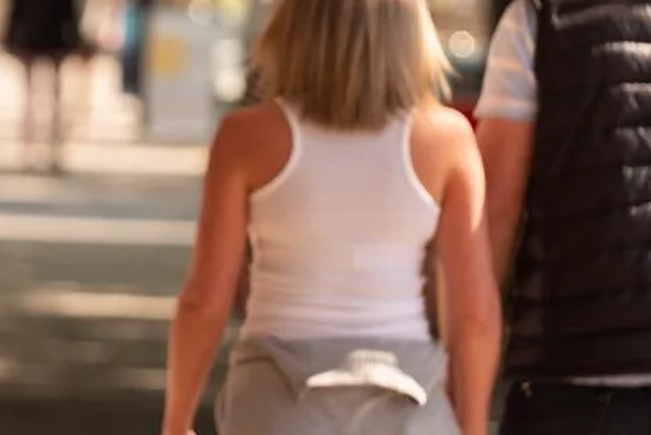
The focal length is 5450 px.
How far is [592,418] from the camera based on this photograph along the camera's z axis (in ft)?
32.1

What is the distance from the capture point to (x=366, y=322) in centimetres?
966

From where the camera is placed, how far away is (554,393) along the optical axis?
9.86 meters

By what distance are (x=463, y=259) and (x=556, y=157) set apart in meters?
0.26

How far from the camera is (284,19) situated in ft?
32.2

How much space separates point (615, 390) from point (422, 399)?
402 mm

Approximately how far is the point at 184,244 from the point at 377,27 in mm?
27167

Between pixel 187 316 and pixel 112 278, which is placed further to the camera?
pixel 112 278

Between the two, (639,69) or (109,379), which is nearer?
(639,69)

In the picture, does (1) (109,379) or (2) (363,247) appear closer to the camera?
(2) (363,247)

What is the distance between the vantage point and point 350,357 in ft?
31.3

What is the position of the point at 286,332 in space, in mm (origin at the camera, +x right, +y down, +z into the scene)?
(-70, 204, 9706)

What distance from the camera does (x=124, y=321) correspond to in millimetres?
29228

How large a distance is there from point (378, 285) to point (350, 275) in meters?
0.06

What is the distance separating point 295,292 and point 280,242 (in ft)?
0.31

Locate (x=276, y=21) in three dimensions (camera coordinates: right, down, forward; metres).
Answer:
(-0.09, -0.35, 9.86)

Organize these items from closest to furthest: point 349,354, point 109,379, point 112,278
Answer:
1. point 349,354
2. point 109,379
3. point 112,278

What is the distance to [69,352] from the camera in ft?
88.0

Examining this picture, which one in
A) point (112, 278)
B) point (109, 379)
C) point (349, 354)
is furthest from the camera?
point (112, 278)

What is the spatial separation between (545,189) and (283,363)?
65 centimetres

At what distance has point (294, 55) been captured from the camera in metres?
9.74

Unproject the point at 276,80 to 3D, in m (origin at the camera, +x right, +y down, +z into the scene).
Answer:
(-0.09, -0.25, 9.85)

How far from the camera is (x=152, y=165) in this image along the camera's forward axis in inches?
1888
